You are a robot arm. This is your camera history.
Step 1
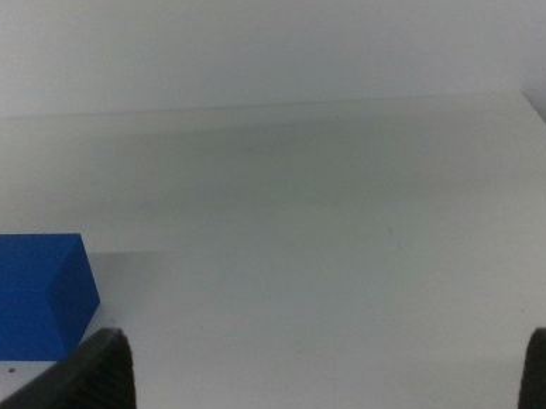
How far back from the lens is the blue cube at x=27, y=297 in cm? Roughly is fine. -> 32
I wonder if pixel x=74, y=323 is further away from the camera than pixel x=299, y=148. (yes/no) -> no
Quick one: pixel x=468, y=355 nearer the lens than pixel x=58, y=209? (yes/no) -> yes
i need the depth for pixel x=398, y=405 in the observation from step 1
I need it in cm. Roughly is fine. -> 30
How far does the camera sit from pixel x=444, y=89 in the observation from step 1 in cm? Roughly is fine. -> 62
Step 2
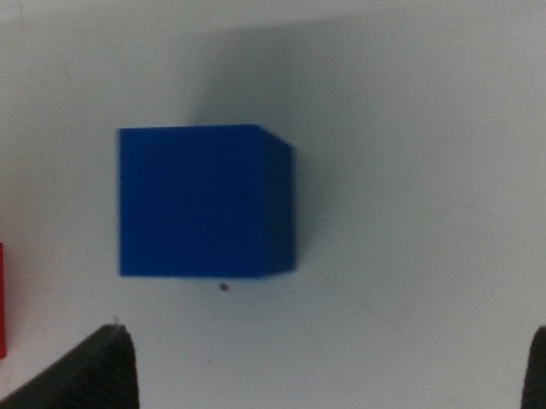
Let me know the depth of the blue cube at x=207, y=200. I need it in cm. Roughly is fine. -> 21
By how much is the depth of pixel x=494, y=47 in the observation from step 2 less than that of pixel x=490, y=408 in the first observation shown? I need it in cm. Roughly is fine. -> 6
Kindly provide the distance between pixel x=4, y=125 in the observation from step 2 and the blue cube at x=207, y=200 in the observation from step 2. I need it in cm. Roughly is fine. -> 13
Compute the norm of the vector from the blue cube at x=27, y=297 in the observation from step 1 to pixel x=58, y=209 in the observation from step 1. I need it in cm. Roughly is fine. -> 18
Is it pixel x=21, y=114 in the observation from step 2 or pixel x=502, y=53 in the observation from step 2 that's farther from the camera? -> pixel x=21, y=114 in the observation from step 2
